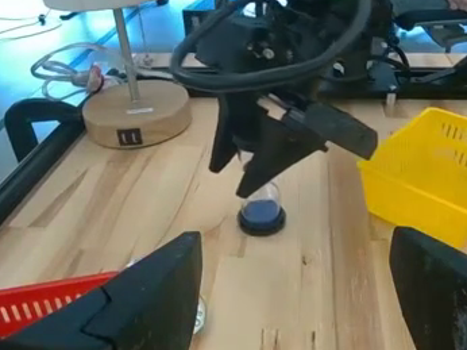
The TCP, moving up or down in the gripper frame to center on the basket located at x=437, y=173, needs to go 4 in down.
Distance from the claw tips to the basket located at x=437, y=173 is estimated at 16 in.
